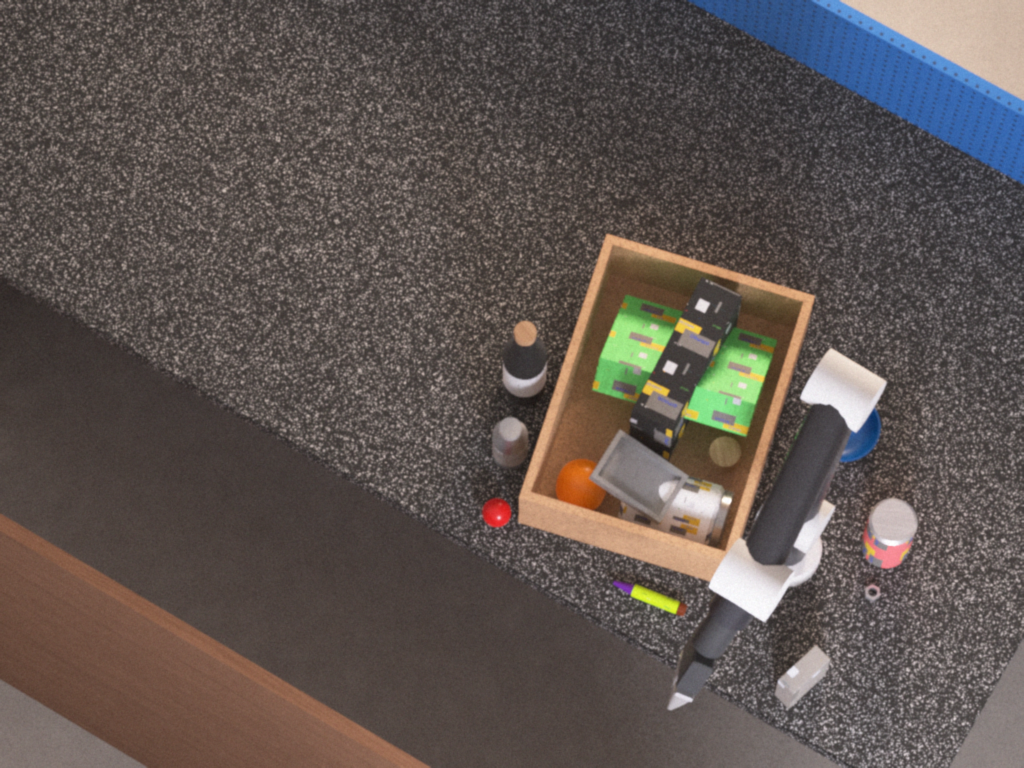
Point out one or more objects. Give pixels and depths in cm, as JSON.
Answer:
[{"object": "bottle", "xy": [524, 366], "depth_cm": 529.8}, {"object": "ball", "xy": [496, 512], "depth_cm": 535.4}]

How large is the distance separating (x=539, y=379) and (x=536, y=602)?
1.01 meters

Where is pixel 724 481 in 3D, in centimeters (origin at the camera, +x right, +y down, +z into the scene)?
(29.5, 13.5, 540.6)

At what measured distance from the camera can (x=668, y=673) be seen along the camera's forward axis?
6262mm

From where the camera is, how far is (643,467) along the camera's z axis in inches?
209.25

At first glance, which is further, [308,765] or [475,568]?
[475,568]

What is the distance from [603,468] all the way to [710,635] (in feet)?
1.43

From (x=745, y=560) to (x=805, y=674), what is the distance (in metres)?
0.43

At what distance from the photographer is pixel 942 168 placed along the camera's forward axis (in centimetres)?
555.7

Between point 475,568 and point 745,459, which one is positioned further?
point 475,568

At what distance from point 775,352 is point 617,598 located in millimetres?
421

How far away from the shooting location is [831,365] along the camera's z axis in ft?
15.91

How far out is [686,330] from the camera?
17.442 ft

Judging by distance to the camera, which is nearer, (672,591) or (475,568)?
(672,591)

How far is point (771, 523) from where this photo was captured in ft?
15.93

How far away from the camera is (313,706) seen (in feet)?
16.61

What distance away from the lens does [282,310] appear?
5486 mm

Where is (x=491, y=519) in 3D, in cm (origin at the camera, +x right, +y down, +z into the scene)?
(-2.8, 18.6, 535.7)
